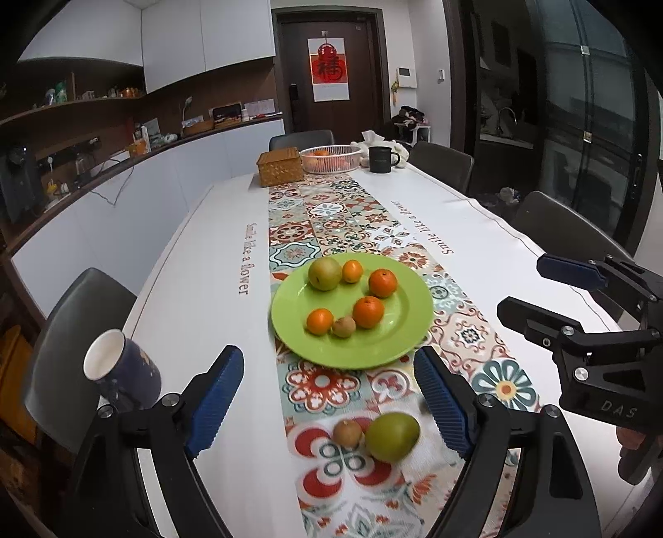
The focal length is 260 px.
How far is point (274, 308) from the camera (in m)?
0.337
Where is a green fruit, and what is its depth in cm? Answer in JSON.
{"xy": [392, 437], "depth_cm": 17.3}
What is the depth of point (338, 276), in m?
0.361
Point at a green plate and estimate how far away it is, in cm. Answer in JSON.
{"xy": [398, 344], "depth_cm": 28.0}
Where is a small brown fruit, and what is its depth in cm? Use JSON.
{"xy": [347, 433], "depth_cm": 19.8}
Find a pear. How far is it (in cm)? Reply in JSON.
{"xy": [324, 273], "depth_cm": 35.4}
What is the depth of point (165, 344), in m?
0.321
